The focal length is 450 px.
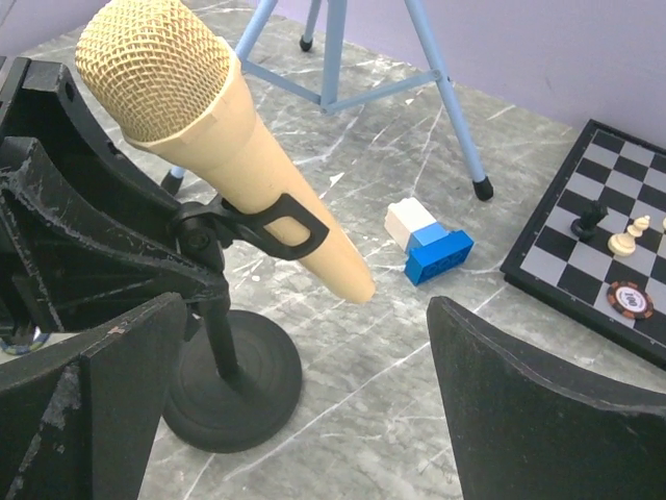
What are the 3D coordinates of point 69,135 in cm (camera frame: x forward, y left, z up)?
(17.5, 10.5, 4.5)

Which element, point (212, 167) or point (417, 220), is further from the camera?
point (417, 220)

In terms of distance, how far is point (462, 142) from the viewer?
18.93 inches

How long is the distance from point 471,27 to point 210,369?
559mm

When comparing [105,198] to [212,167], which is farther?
[105,198]

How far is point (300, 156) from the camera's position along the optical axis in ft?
1.771

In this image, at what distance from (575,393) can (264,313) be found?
1.148 ft

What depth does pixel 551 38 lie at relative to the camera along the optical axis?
0.577 meters

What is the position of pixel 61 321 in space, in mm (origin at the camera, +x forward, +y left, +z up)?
(193, 119, -31)

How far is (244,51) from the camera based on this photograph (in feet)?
1.344

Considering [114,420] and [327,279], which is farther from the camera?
[327,279]

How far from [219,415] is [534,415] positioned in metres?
0.300

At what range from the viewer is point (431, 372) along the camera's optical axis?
1.263ft

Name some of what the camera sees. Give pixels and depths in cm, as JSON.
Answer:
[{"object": "short black mic stand", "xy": [236, 386], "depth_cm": 34.8}, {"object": "tan microphone", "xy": [215, 136], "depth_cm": 15.3}, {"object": "blue-and-white block", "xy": [427, 245], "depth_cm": 42.9}]

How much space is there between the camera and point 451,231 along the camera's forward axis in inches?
17.60

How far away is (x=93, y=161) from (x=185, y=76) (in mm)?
76

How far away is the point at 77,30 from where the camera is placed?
67.7 centimetres

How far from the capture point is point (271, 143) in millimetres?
184
